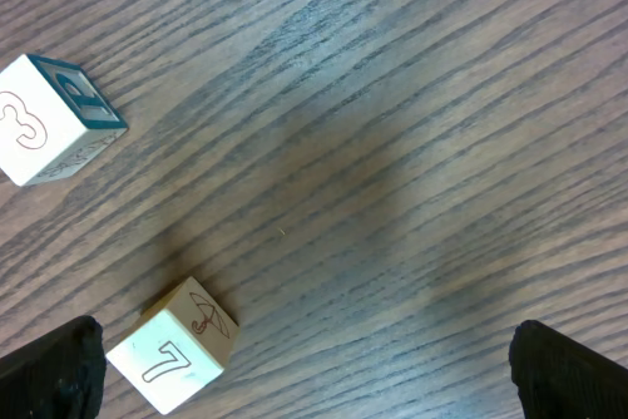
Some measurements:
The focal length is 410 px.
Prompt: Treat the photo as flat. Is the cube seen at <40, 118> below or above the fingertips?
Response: Above.

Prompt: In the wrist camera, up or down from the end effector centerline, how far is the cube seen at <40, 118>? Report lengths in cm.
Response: Up: 4.0 cm.

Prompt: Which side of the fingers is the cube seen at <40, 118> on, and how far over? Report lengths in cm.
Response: Left: 8.4 cm.

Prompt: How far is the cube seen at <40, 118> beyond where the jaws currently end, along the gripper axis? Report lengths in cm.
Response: 4.8 cm.

